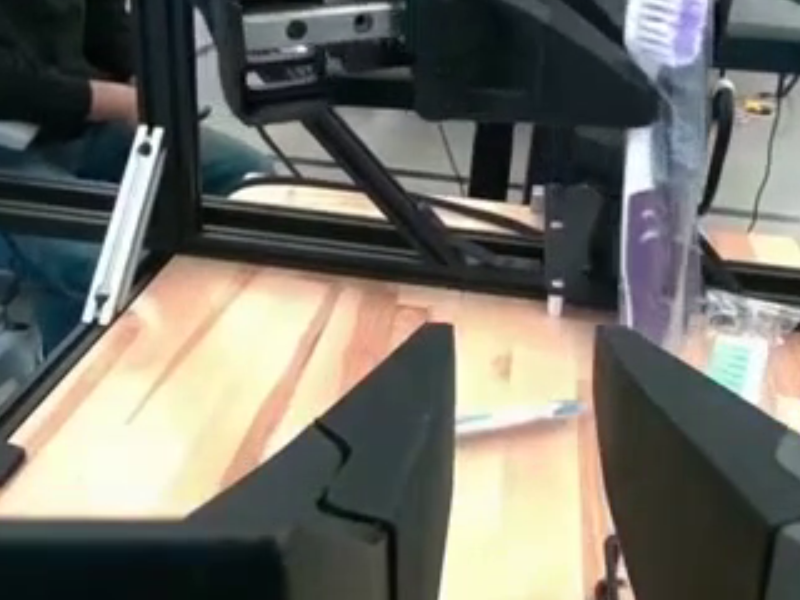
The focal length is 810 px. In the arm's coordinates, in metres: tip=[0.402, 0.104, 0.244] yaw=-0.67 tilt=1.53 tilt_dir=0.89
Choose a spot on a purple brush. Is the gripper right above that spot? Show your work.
Purple brush: at (658, 241)
Going straight down, the gripper lands: below the image
Error right in the image ≈ 0.043 m
Error up in the image ≈ 0.090 m
Image right, in the arm's axes = (cos(yaw), sin(yaw)) = (cos(-0.67), sin(-0.67)) = (0.784, -0.621)
Image up, in the arm's axes = (-sin(yaw), cos(yaw)) = (0.621, 0.784)
Move = error right × image right + error up × image up = 0.043 × (0.784, -0.621) + 0.090 × (0.621, 0.784) = (0.090, 0.044) m
New position = tip + move = (0.402, 0.104) + (0.090, 0.044) = (0.492, 0.148) m
Distance to move = √(0.090² + 0.044²) = 0.100 m
Lined up (within 0.02 m)? 0.100 ≥ 0.02, so no
